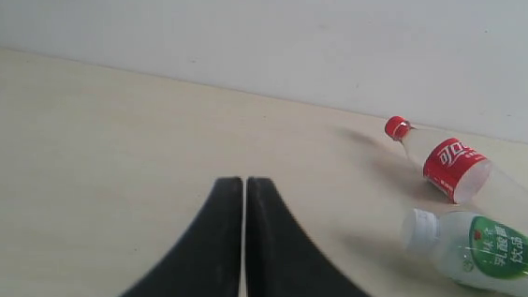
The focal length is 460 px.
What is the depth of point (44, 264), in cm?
35.3
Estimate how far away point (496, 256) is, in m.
0.375
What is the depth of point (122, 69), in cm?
68.8
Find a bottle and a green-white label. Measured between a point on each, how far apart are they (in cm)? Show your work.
Bottle: at (474, 249), depth: about 37.9 cm
Green-white label: at (505, 254), depth: about 37.5 cm
Offset across the image: about 2.3 cm
Depth offset = 37.9 - 37.5 = 0.4 cm
Distance = sqrt(offset across the image^2 + depth offset^2) = sqrt(2.3^2 + 0.4^2) = 2.3 cm
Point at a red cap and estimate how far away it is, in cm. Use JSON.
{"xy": [397, 127], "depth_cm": 61.5}
